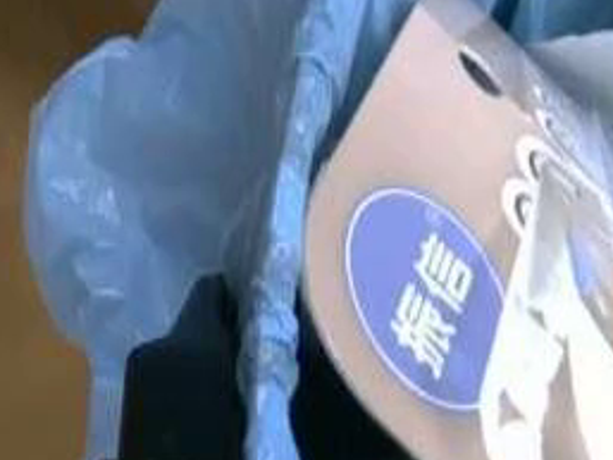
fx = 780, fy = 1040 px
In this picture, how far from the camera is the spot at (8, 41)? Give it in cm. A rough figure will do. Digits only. 103
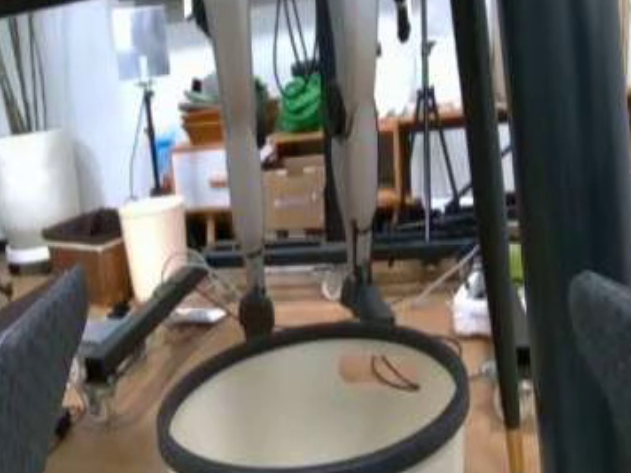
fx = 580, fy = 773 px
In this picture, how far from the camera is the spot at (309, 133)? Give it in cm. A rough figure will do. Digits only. 231
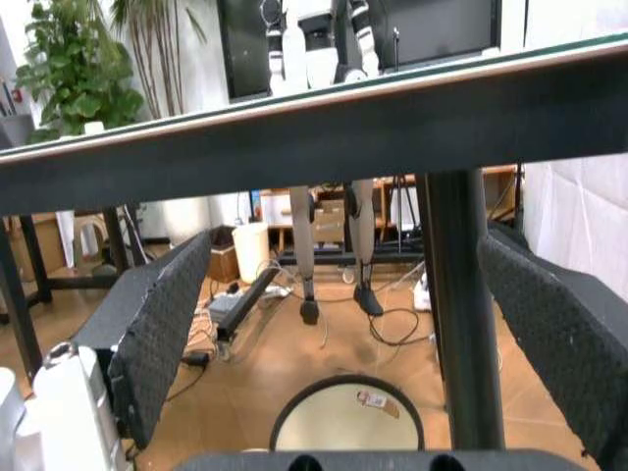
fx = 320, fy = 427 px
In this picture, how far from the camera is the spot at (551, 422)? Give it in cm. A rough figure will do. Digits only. 103
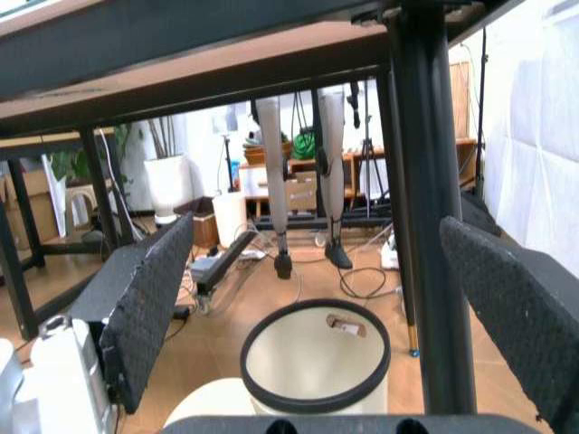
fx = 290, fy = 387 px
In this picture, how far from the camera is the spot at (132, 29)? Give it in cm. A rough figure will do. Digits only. 23
